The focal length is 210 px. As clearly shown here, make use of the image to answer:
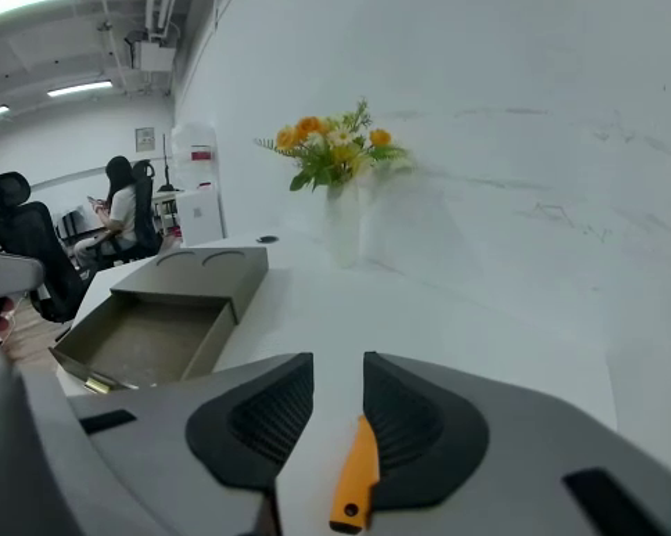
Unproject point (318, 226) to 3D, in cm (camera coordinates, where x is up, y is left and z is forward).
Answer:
(11.8, 4.9, 58.6)

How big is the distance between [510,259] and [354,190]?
288 mm

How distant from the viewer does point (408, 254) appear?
0.40 metres

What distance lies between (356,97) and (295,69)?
28.6 cm

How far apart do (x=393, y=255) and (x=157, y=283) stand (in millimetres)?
432

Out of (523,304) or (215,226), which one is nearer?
(523,304)

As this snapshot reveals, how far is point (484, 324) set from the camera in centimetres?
27.3

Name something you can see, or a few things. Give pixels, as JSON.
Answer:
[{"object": "handle", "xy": [358, 475]}]

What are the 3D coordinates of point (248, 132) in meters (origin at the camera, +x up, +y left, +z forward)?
(0.584, 0.379, 0.766)

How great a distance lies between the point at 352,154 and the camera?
301mm

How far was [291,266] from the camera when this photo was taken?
45.3 cm

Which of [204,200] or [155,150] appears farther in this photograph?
[155,150]

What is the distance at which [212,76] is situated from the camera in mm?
1010

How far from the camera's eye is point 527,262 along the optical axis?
24.2 centimetres

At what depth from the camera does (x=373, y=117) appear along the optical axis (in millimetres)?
352

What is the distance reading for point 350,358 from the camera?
238 mm

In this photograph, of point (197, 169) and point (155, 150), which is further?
point (155, 150)

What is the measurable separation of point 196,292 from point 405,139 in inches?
16.52
